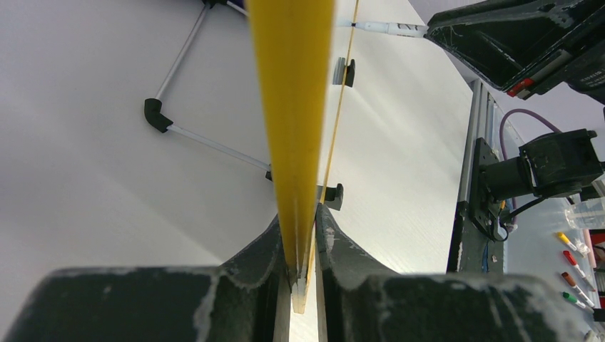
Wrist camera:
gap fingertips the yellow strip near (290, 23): 11.7 centimetres
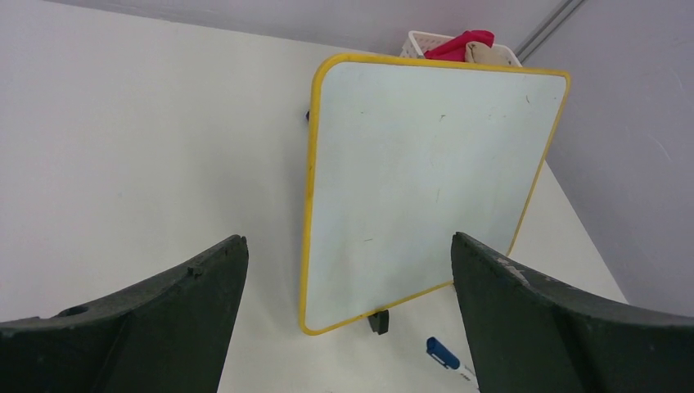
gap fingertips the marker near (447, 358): 22.1 centimetres
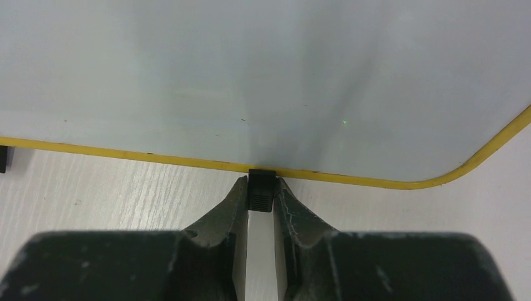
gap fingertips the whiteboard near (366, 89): 7.5 centimetres
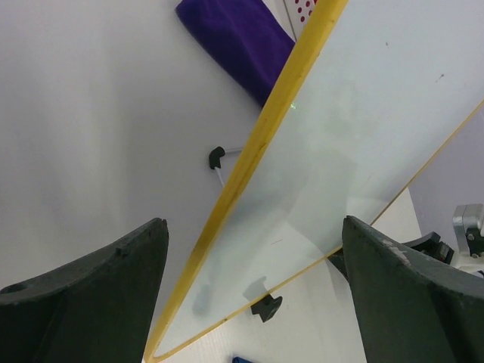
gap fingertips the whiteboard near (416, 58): 10.6 centimetres
